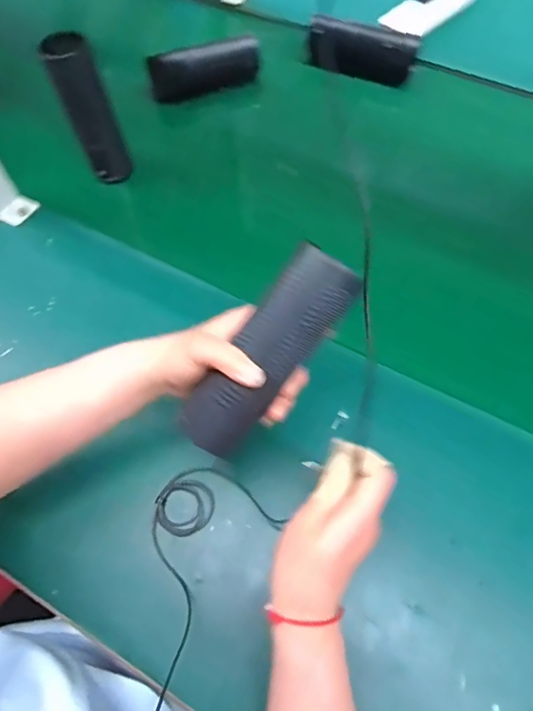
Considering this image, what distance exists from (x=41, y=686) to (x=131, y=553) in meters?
0.234

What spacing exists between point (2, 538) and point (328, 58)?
0.753m

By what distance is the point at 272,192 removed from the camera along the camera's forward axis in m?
0.779

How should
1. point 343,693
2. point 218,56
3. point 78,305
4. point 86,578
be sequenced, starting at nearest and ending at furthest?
point 343,693 < point 86,578 < point 78,305 < point 218,56

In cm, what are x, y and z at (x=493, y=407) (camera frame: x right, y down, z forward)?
(36.0, 8.3, 76.5)

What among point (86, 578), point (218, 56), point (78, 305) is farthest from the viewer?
point (218, 56)

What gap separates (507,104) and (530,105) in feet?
0.104

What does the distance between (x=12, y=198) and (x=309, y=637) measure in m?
0.596

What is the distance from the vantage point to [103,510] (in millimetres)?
515

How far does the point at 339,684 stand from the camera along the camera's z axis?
0.324 metres

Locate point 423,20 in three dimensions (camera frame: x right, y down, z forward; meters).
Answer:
(0.252, -0.538, 0.774)

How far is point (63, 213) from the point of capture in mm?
607

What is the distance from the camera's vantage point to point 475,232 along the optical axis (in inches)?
30.48

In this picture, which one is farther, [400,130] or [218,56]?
[400,130]

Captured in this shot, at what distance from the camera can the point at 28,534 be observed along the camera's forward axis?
0.486 metres

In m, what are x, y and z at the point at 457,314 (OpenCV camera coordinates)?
(0.315, -0.068, 0.796)

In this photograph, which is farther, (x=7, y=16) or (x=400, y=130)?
(x=7, y=16)

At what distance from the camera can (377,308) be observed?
2.757ft

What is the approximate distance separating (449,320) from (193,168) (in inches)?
18.78

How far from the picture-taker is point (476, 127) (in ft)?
2.452

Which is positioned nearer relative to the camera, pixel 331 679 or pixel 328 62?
pixel 331 679

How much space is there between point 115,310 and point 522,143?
0.648 metres

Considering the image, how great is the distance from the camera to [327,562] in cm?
32.6
